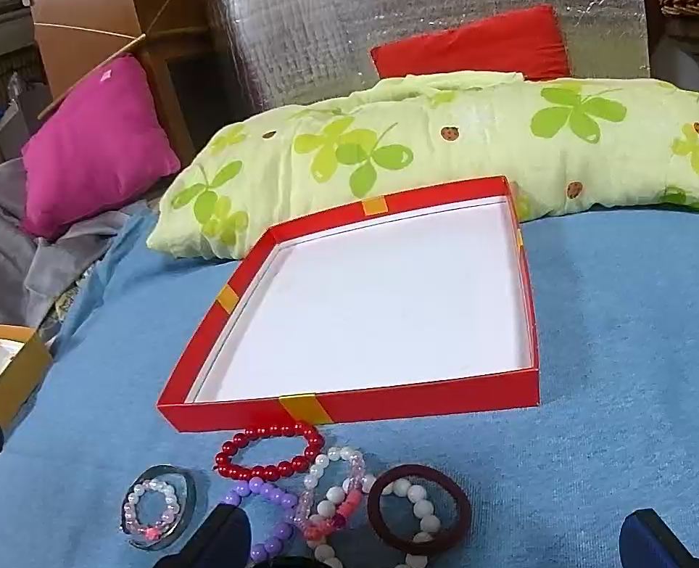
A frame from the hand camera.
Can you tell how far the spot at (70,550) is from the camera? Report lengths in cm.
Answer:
23.9 centimetres
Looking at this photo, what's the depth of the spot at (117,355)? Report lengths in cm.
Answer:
46.4 centimetres
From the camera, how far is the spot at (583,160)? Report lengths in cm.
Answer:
38.2 centimetres
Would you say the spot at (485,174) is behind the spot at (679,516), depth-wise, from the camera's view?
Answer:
yes
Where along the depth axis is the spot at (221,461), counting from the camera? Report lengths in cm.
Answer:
26.0 centimetres
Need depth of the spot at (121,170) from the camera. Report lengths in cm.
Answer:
80.8 centimetres
